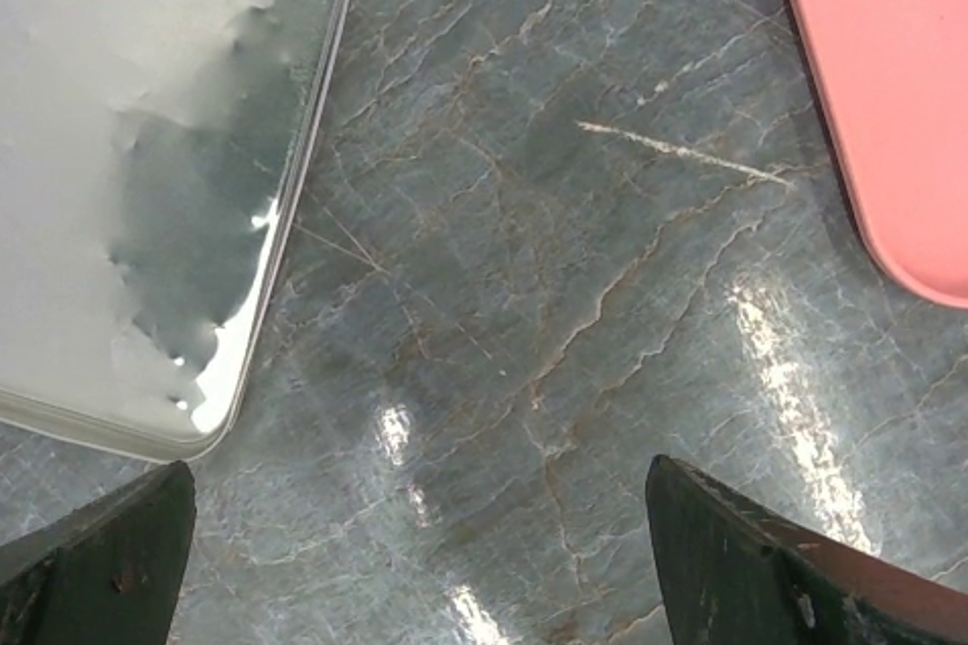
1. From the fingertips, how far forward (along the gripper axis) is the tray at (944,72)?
13.6 cm.
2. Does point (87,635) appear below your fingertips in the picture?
Yes.
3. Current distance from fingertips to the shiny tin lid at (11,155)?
19.0 cm, roughly.
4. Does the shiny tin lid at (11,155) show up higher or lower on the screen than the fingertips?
The shiny tin lid at (11,155) is higher in the frame.
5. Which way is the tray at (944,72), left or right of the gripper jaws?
Right, judging by the image.
